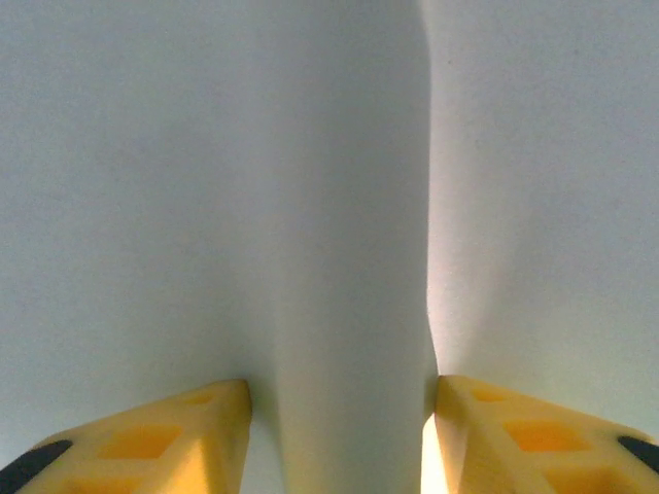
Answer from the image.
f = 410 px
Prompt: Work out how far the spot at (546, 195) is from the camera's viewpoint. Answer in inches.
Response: About 3.1 in.

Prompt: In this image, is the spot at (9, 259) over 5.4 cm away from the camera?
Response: Yep.

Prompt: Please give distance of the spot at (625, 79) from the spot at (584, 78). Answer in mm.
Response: About 8 mm.

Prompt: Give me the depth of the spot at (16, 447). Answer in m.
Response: About 0.097 m.

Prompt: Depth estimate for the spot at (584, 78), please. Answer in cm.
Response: About 7.2 cm.

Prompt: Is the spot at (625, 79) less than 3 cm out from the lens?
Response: Nope.

